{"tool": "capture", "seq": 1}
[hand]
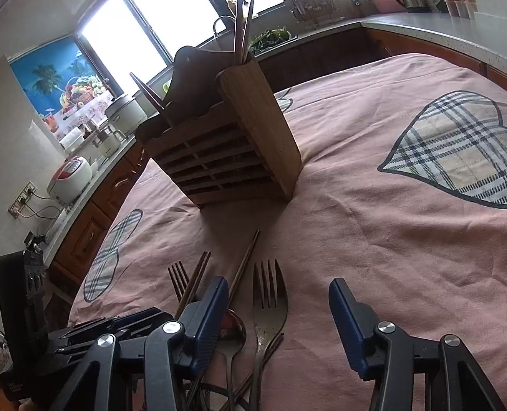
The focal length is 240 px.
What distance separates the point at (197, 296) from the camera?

20.5 cm

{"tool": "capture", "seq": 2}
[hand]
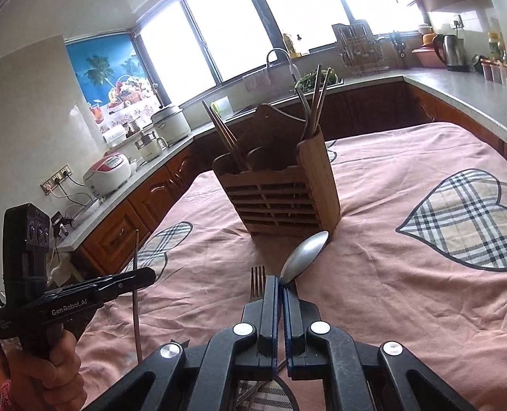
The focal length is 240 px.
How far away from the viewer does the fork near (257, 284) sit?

29.1 cm

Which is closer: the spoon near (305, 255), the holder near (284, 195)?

the spoon

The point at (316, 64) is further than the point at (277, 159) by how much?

121.6 cm

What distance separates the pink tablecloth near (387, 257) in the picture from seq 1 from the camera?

14.0 cm

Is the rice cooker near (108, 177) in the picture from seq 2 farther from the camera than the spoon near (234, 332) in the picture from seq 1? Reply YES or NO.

YES

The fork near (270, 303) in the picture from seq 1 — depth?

16.2 cm

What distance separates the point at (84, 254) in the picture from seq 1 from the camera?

88.6 cm

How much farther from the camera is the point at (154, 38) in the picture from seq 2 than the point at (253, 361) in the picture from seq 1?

180.6 cm

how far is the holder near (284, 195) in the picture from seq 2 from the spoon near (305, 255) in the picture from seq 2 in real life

18.9 cm

